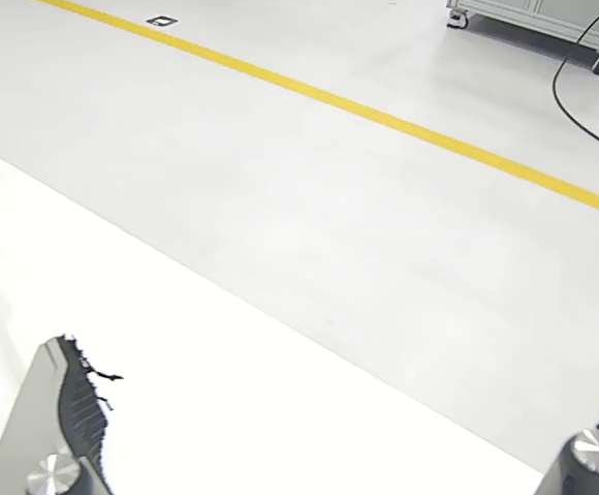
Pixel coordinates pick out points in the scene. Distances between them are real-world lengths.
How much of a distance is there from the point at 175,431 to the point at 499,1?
2.812 m

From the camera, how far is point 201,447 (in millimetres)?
343

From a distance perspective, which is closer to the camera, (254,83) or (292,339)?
(292,339)

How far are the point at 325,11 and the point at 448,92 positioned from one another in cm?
94.4

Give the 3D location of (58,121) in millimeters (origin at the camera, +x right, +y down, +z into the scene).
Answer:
(-826, -422, 1797)

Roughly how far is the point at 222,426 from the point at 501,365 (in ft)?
3.021

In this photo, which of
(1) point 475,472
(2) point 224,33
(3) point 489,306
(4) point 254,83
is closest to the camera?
(1) point 475,472

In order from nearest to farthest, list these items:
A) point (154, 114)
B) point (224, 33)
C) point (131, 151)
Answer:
point (131, 151) < point (154, 114) < point (224, 33)

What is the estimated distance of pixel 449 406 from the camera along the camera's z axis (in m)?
1.013

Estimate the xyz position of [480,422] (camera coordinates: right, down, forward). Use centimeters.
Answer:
(37.7, 37.1, 98.8)

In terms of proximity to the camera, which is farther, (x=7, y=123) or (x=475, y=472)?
(x=7, y=123)

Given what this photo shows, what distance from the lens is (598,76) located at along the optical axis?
2.415 metres

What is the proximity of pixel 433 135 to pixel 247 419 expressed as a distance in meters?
1.671

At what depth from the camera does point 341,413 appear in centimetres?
36.2

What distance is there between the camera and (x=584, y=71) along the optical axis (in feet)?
8.049

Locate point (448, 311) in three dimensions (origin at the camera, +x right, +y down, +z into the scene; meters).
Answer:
(0.366, 0.161, 1.219)

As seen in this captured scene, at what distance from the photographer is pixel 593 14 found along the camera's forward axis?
2352 millimetres

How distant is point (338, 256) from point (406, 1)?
2196 millimetres

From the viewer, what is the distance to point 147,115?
1844mm

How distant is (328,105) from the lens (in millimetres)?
1963

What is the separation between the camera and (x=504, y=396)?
103.6 cm

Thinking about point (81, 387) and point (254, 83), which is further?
point (254, 83)

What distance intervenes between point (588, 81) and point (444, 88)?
832mm
